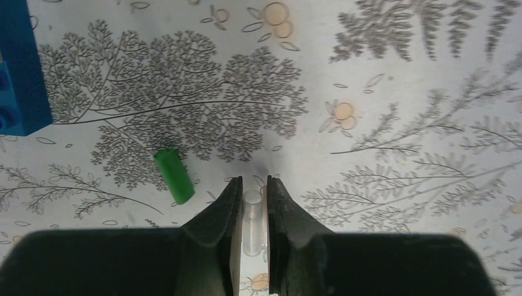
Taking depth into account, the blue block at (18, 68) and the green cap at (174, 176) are 8 cm apart.
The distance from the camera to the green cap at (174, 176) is 14 cm.
